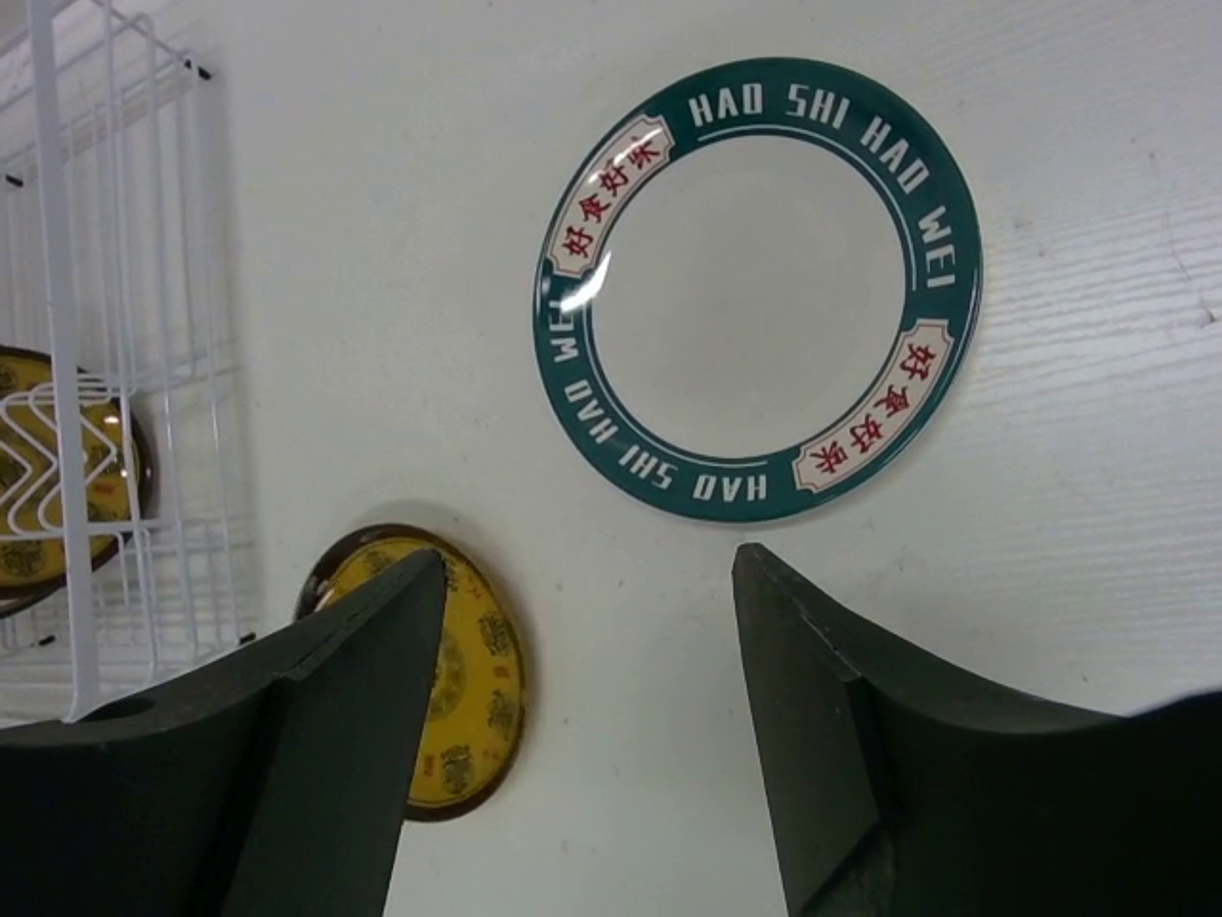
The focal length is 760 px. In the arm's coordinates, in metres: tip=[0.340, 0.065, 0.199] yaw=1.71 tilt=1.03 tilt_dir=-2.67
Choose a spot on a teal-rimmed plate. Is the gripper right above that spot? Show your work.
Teal-rimmed plate: pixel (573, 344)
Spot straight below the gripper: (809, 536)
Error right in the picture ≈ -0.096 m
Error up in the picture ≈ 0.085 m
Picture right, in the arm's axes = (cos(yaw), sin(yaw)) = (cos(1.71), sin(1.71)) = (-0.139, 0.990)
Picture up, in the arm's axes = (-sin(yaw), cos(yaw)) = (-0.990, -0.139)
Move = error right × picture right + error up × picture up = -0.096 × (-0.139, 0.990) + 0.085 × (-0.990, -0.139) = (-0.071, -0.107) m
New position = tip + move = (0.340, 0.065) + (-0.071, -0.107) = (0.269, -0.042) m
Length of the move = √((-0.071)² + (-0.107)²) = 0.128 m
Lined up (within 0.02 m)? 0.128 ≥ 0.02, so no
